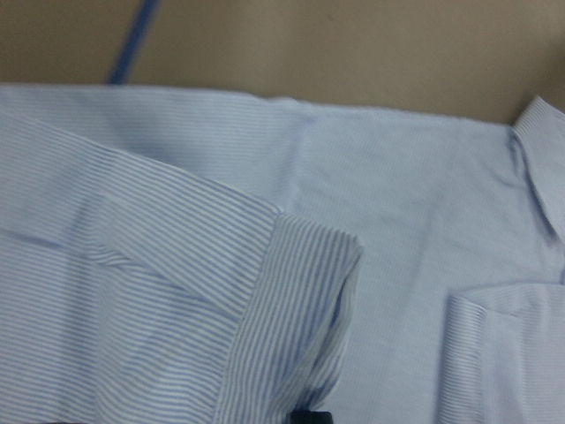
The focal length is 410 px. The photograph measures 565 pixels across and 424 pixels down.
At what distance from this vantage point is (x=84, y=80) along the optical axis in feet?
0.829

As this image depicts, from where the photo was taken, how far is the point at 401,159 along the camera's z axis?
312mm

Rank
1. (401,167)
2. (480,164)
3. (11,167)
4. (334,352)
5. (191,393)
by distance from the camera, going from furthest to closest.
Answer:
(480,164)
(401,167)
(11,167)
(191,393)
(334,352)

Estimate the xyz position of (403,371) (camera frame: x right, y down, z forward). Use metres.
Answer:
(0.086, 0.112, 0.293)

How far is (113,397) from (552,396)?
0.330 m

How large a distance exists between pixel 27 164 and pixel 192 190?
0.301 feet

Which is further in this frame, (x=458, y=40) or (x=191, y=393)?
(x=458, y=40)

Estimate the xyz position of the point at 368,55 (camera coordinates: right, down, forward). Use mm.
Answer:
(65, -121, 312)

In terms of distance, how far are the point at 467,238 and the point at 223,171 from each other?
0.643 feet

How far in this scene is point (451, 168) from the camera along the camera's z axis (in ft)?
1.064

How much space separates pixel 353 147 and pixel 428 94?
0.081 m

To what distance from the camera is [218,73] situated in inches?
10.91

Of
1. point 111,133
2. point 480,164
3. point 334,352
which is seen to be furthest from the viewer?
point 480,164

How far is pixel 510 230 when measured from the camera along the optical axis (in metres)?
0.334

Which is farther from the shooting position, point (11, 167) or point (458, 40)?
point (458, 40)

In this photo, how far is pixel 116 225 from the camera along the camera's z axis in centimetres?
21.9

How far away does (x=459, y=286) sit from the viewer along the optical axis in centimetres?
31.5

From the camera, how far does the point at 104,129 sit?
0.825 ft

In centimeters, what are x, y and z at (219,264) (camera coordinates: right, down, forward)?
(-3.2, 2.5, 20.6)

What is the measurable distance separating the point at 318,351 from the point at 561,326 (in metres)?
0.278

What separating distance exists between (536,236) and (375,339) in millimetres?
169

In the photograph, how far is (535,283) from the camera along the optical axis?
0.336 meters

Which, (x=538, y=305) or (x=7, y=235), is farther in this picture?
(x=538, y=305)
